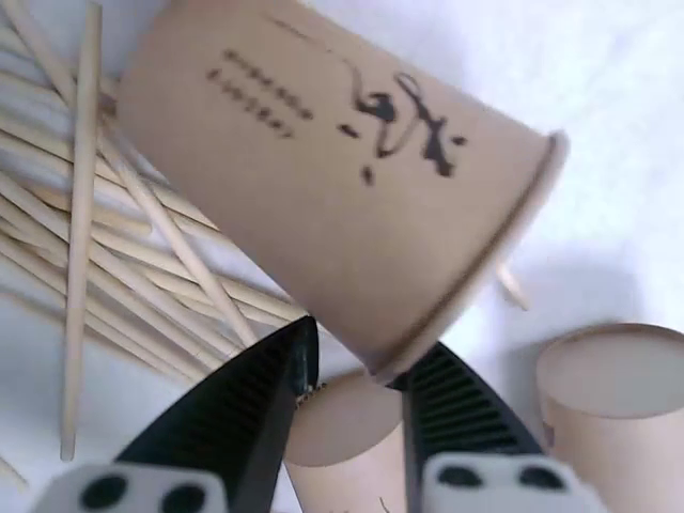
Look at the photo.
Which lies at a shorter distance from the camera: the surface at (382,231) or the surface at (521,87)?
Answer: the surface at (382,231)
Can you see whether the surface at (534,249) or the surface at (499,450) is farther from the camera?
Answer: the surface at (534,249)
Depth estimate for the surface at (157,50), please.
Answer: 126 mm
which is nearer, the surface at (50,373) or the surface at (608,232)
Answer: the surface at (608,232)
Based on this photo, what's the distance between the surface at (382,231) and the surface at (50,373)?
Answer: 189 mm
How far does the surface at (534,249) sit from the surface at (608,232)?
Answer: 27 mm
